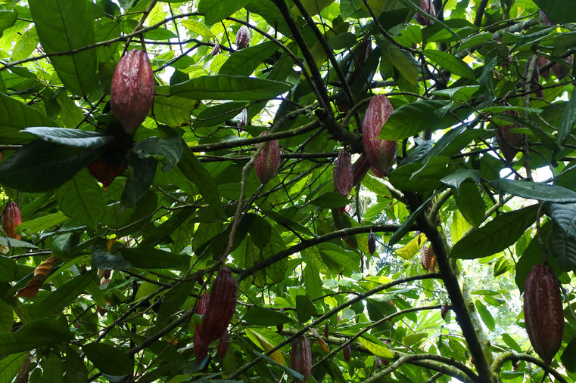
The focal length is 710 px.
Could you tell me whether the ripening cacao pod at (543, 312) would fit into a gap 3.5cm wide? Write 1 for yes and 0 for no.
0
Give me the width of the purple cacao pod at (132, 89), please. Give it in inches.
2.9
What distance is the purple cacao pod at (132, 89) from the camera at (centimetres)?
118.6
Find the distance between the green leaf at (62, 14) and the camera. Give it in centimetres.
118.7
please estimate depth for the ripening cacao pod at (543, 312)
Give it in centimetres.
134.7
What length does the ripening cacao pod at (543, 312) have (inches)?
7.5
